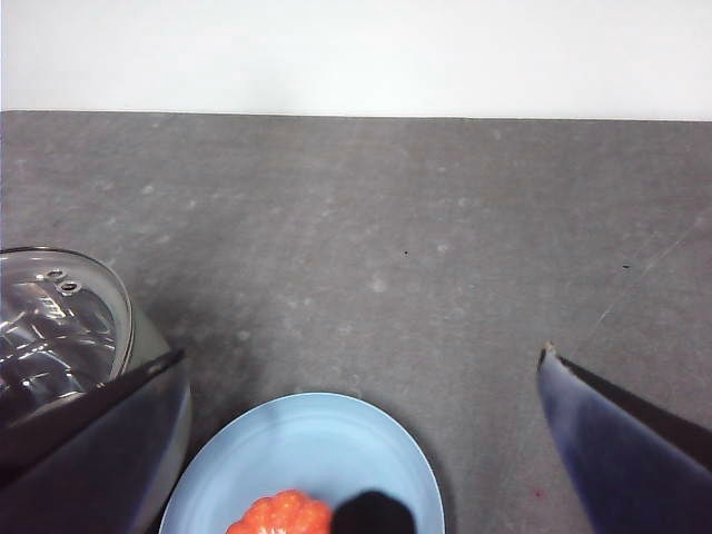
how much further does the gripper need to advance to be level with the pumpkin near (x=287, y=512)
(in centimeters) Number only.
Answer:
12.6
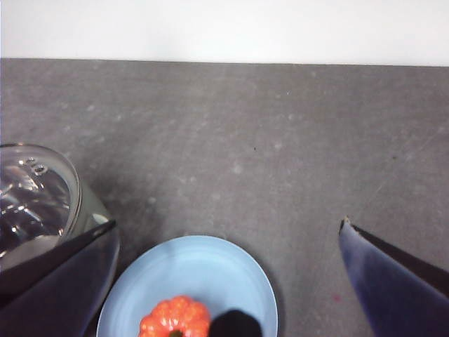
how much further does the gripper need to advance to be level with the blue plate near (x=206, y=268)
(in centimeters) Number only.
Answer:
21.5
